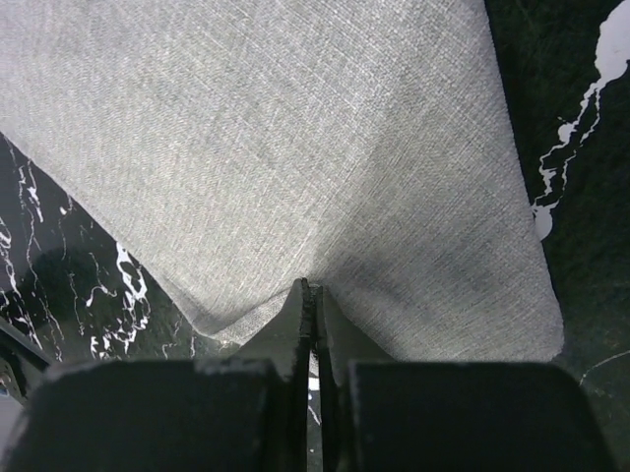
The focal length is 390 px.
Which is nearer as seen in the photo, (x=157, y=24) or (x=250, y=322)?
(x=157, y=24)

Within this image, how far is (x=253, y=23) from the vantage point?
5.16 inches

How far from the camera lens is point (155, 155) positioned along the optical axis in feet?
0.600

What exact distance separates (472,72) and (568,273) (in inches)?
2.61

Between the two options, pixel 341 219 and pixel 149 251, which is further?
pixel 149 251

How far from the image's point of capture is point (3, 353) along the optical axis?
42.1 centimetres

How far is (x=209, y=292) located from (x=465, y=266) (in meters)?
0.134

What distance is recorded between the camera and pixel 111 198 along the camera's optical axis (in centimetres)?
21.4

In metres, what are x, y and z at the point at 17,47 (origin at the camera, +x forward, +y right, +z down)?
(0.199, -0.158, -0.101)

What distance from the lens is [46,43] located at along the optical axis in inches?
7.38

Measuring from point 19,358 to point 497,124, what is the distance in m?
0.519

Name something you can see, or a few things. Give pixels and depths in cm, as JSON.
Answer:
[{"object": "fabric", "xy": [295, 147], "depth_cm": 14.3}]

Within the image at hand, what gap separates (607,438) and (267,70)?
17.5cm

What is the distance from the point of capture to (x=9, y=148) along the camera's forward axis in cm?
24.8

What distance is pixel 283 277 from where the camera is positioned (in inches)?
6.83

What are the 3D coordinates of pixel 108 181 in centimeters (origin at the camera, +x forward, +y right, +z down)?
(20.9, -11.5, -3.2)

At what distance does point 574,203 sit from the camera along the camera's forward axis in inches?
4.23

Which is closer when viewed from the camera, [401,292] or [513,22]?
[513,22]
